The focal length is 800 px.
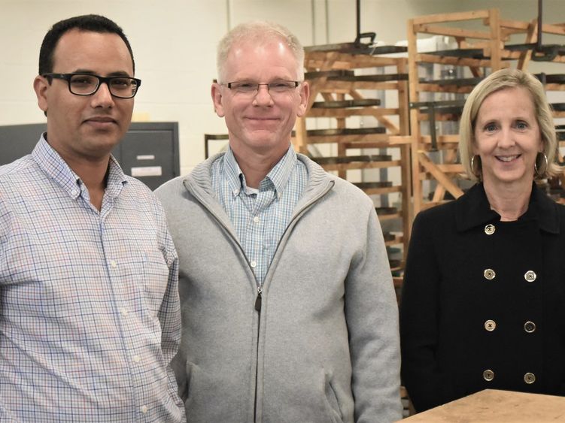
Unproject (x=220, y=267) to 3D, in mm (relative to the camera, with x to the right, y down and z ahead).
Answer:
(-162, 148, 2116)

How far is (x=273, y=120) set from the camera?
7.04ft

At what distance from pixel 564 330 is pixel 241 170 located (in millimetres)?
1049

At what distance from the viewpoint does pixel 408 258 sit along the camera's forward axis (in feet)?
8.05

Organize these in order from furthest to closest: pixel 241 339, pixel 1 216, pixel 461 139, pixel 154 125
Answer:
pixel 154 125, pixel 461 139, pixel 241 339, pixel 1 216

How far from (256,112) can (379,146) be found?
480 centimetres

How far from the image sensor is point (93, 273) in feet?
5.82

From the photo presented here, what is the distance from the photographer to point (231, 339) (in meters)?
2.09

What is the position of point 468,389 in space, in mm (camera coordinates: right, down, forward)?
(543, 521, 2349)

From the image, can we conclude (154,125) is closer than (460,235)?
No

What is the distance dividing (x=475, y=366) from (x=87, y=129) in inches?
51.2

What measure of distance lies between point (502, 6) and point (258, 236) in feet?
29.6

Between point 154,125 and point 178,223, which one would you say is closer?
point 178,223

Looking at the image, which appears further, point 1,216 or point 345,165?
point 345,165

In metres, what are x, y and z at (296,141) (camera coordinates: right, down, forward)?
(0.11, -0.58, 6.65)

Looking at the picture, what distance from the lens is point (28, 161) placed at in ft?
6.04

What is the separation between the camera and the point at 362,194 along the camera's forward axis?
228 centimetres

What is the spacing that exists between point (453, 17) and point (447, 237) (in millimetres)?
3940

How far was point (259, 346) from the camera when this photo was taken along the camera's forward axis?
6.81 ft

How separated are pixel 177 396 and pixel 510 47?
190 inches

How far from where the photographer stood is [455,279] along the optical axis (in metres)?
2.38

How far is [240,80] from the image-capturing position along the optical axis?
2.14 m

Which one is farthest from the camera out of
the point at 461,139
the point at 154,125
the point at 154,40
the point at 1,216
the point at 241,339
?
the point at 154,40
